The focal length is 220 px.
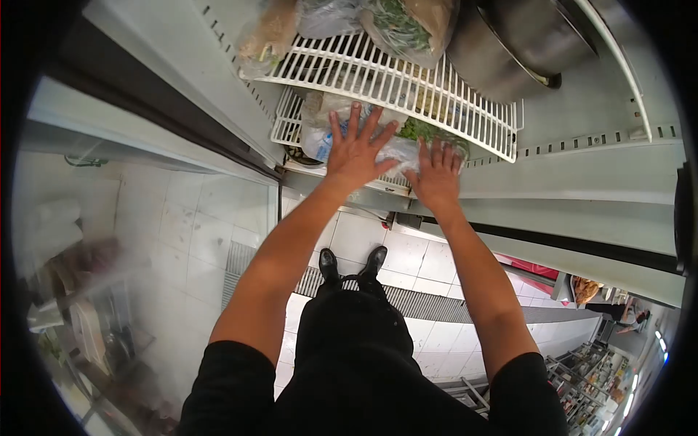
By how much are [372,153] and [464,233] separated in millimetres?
224

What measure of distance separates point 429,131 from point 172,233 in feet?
5.33

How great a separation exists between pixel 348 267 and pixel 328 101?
1088mm

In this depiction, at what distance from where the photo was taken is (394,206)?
88.7 centimetres

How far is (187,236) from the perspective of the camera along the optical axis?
3.920 feet

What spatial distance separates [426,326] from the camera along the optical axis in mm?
1482

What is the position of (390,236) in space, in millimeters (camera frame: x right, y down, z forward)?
(234, 114, 1375)

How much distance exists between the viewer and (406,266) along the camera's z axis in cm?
139.8

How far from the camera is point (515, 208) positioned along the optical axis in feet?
1.24

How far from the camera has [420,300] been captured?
146.5 centimetres

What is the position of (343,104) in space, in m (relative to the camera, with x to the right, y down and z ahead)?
(-0.017, -0.205, 0.363)

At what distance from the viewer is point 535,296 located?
1.70 metres

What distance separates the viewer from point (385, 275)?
135.8 centimetres

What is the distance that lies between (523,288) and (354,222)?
6.144ft

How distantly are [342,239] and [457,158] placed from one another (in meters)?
0.95

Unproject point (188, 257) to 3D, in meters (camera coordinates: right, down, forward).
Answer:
(-1.122, 0.271, 1.210)

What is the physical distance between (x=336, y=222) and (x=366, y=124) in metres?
0.96

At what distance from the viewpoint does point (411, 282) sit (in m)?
1.42
